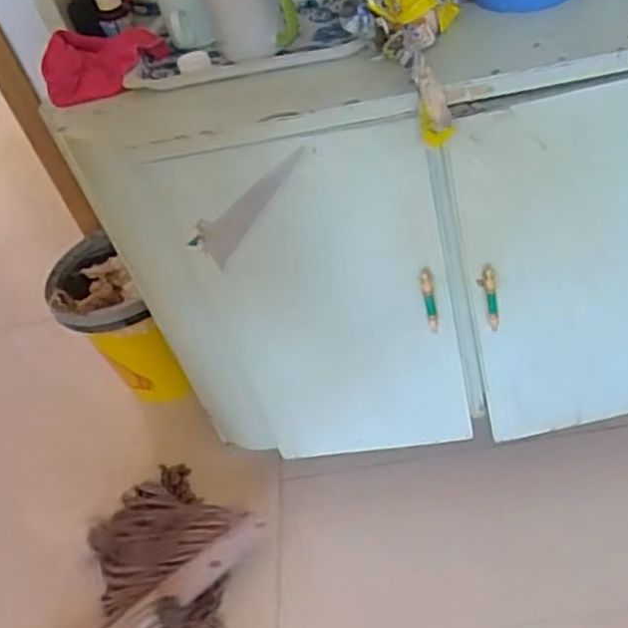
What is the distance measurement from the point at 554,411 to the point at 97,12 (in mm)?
824

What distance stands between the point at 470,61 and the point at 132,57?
0.399 metres

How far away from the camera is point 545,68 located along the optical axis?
26.97 inches

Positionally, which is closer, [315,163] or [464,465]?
[315,163]

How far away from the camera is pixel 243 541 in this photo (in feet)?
3.626

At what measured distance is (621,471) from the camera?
108.5 centimetres

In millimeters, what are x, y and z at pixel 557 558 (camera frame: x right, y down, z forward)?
(347, 344, 1036)

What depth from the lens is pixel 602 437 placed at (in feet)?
3.715

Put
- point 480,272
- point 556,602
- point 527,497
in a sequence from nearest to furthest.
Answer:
point 480,272, point 556,602, point 527,497

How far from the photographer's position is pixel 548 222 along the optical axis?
794mm

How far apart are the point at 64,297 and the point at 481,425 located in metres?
0.735

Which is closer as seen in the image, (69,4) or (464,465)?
(69,4)

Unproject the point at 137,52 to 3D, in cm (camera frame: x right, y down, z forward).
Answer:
(-21.1, -31.4, 84.5)

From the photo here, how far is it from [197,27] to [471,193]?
1.325 feet

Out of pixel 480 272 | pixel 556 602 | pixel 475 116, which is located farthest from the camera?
pixel 556 602

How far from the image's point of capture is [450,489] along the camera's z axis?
1.158 meters

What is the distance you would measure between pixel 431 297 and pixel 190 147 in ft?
1.093

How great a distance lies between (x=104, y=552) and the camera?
1167mm

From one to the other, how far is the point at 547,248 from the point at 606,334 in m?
0.171

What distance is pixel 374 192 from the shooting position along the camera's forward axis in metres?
0.776

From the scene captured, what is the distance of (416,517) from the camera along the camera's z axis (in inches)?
45.53

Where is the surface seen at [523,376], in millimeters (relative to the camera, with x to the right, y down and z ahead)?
(280, 82, 952)

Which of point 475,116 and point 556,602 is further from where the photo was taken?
point 556,602
